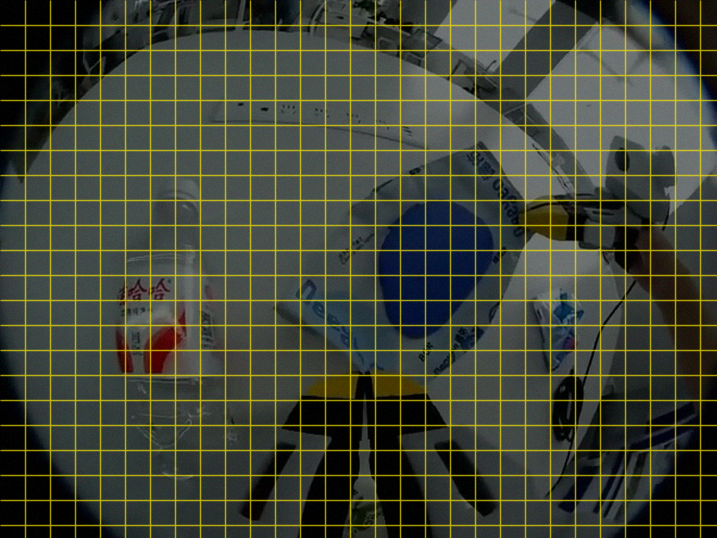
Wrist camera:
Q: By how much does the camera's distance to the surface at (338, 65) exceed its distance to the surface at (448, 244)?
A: My estimate is 19.2 cm.
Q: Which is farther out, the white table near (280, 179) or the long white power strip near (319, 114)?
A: The long white power strip is further away.
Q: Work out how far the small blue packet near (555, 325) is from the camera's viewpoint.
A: Its depth is about 22.1 cm.
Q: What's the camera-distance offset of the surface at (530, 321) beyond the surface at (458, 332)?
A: The surface at (530, 321) is 8.1 cm farther back.
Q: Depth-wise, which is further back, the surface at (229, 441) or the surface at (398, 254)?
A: That's the surface at (398, 254).
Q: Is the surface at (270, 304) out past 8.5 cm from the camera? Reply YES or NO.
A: YES.
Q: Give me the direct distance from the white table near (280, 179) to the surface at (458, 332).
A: About 18.5 cm, straight-line.
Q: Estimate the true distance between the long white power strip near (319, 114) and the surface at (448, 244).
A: ~22.0 cm
